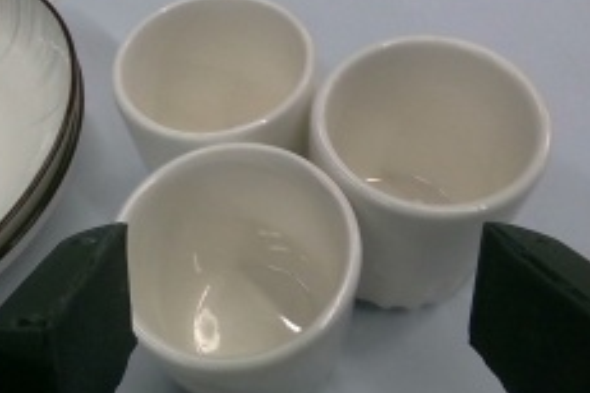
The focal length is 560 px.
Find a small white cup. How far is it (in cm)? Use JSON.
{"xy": [427, 116], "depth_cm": 18.2}
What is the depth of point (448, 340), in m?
0.189
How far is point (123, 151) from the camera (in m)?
0.240
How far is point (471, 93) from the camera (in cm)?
16.6
